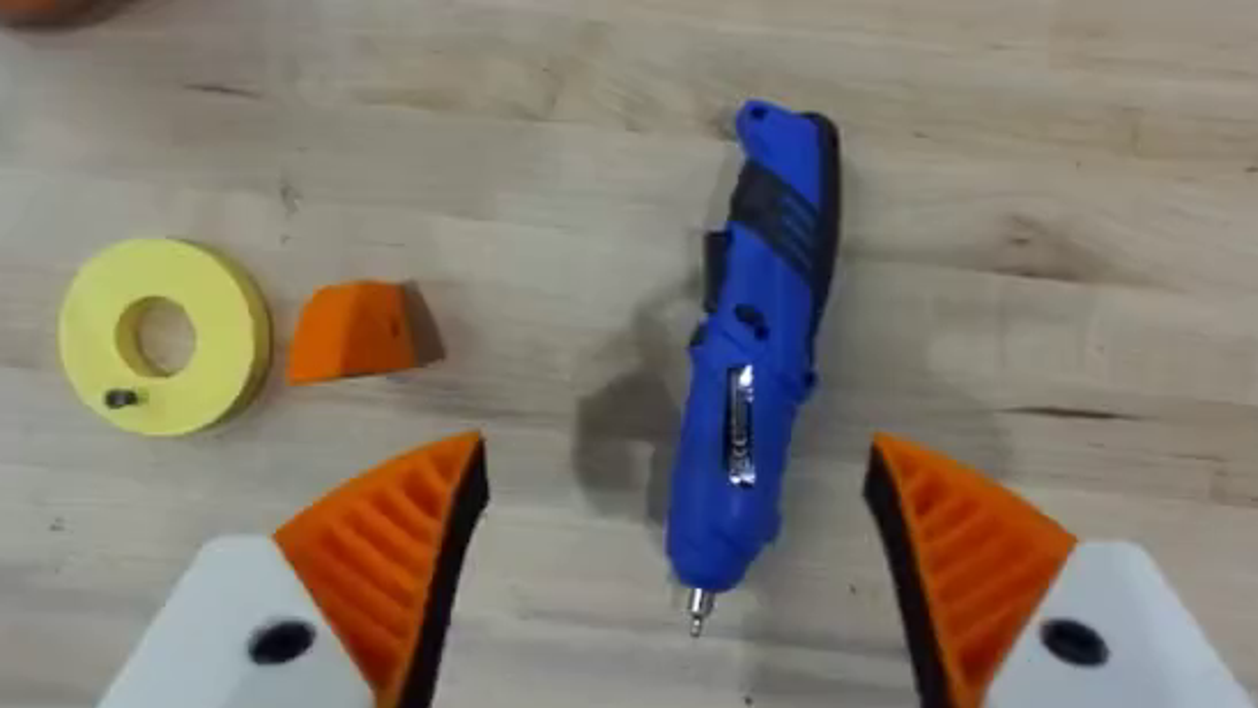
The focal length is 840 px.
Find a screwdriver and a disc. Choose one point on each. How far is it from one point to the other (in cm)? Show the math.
Screwdriver: at (746, 357), depth ≈ 34.7 cm
Disc: at (162, 336), depth ≈ 39.2 cm
Offset across the image ≈ 26.8 cm
Depth offset = 39.2 - 34.7 = 4.5 cm
Straight-line distance = √(offset across the image² + depth offset²) = √(26.8² + 4.5²) = 27.2 cm
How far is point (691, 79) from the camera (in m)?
0.380
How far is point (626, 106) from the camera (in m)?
0.381
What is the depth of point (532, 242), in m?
0.387
